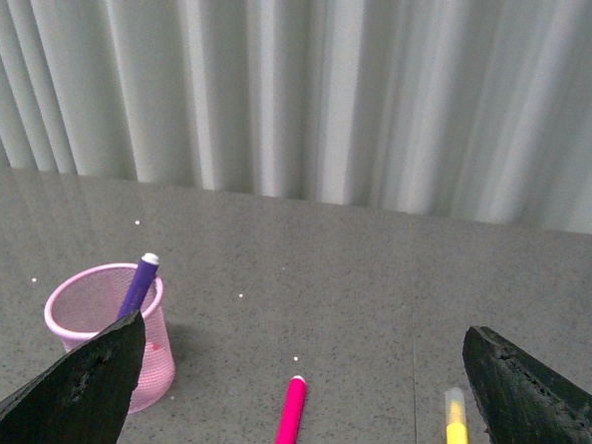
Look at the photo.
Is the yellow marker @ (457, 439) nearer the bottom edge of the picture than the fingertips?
yes
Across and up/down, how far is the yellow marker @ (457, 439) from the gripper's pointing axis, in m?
right by 0.132 / down by 0.208
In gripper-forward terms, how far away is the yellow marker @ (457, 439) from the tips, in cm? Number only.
10.9
